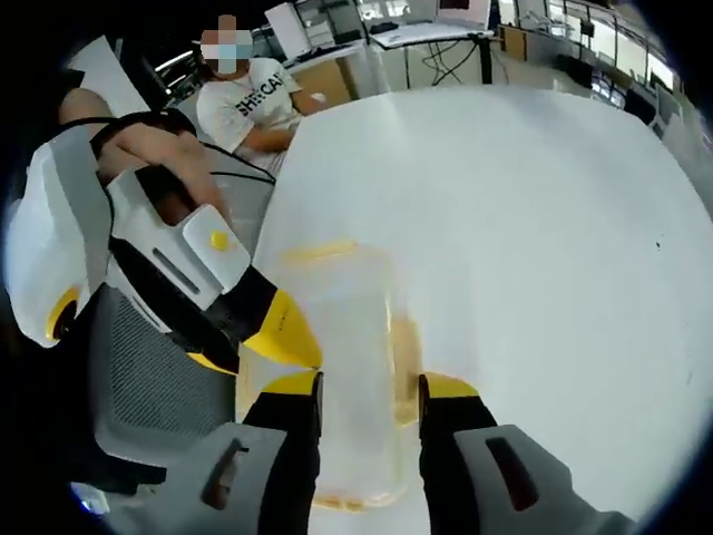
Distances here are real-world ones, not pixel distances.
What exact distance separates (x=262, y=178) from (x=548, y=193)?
17.24 inches

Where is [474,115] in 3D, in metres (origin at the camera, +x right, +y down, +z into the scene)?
(0.201, -0.287, 0.332)

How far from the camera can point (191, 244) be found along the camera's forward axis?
6.7cm

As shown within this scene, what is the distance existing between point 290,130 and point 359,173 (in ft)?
1.797

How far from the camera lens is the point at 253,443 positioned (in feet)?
0.155

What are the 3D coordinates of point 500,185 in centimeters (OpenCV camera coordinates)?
(16.9, -10.6, 24.5)

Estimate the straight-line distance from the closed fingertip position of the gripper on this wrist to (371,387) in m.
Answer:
0.075

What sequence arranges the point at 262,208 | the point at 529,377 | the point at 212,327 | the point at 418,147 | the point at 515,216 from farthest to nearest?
1. the point at 262,208
2. the point at 418,147
3. the point at 515,216
4. the point at 529,377
5. the point at 212,327

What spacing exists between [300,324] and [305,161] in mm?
352

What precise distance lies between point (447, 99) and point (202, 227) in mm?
520

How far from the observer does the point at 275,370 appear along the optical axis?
0.217 meters

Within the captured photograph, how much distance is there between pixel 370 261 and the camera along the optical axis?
0.244 metres

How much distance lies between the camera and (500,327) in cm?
17.8

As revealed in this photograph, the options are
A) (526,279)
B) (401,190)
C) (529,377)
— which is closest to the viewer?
(529,377)

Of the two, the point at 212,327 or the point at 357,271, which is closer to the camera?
the point at 212,327

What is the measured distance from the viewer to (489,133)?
0.298 metres

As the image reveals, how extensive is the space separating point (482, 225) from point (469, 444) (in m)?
0.224

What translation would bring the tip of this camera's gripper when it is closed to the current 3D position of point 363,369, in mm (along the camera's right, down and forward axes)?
(-13, 32, 69)

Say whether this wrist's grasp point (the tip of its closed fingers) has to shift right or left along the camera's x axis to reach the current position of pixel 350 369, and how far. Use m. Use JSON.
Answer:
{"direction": "left", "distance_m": 0.025}

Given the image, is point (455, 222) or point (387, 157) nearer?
point (455, 222)

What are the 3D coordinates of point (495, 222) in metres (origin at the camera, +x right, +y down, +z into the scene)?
(0.141, -0.053, 0.225)

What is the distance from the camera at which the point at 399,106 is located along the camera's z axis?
40.2 cm

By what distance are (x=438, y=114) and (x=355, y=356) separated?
424mm

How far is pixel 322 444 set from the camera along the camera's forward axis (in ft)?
0.562

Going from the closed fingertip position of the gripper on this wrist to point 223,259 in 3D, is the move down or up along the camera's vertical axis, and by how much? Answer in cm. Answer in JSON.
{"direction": "up", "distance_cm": 6.0}

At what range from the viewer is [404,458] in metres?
0.150
